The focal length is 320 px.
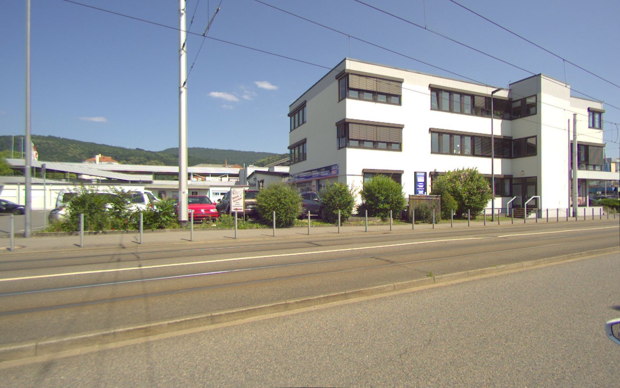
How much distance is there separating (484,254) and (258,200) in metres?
9.70

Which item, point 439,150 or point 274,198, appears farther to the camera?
point 439,150

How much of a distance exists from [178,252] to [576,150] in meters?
43.3

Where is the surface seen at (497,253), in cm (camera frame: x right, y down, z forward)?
(467, 138, 802)

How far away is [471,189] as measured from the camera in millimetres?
22409

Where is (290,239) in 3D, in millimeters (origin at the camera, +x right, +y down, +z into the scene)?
(-743, 1388, 10618)

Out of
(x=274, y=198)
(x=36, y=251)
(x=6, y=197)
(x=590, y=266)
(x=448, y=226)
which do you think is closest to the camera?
(x=590, y=266)

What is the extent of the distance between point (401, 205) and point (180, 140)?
43.0 feet

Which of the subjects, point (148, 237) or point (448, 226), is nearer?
point (148, 237)

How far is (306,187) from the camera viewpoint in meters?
35.3

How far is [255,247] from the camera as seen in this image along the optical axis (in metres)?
8.93

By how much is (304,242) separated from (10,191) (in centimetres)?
4590

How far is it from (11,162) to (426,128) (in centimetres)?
6495

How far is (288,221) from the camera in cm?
1536

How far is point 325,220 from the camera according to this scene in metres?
16.7

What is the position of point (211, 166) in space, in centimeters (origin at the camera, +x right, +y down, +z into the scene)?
(-2365, -666, 7460)

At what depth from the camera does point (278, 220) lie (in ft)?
49.3

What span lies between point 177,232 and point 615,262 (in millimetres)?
12766

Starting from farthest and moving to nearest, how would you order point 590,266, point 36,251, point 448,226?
point 448,226
point 36,251
point 590,266

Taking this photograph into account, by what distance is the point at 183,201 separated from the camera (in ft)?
43.3

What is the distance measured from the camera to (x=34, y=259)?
7.02 m

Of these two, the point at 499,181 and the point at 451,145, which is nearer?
the point at 451,145

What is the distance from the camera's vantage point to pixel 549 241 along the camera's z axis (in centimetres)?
1033
